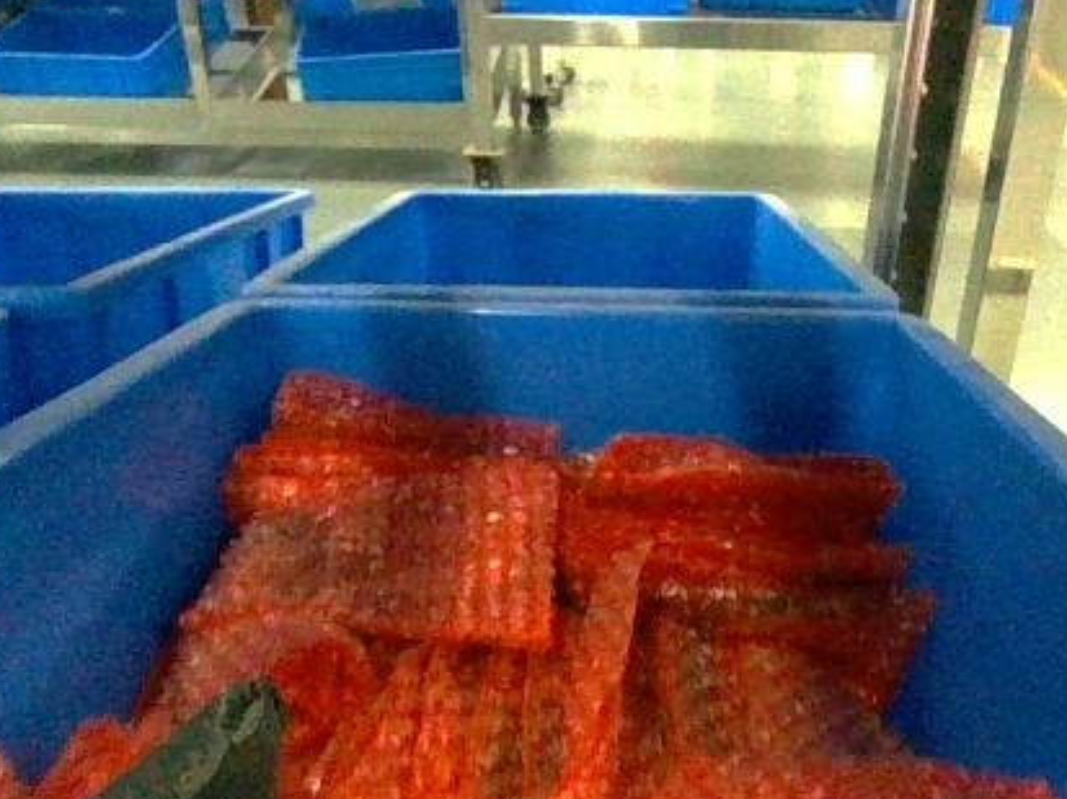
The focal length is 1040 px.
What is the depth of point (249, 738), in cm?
9.0
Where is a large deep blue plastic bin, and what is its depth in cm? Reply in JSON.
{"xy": [1, 544], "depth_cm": 30.5}
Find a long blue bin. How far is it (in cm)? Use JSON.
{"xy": [437, 244], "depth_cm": 94.8}
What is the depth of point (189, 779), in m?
0.081
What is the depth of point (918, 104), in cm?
74.0
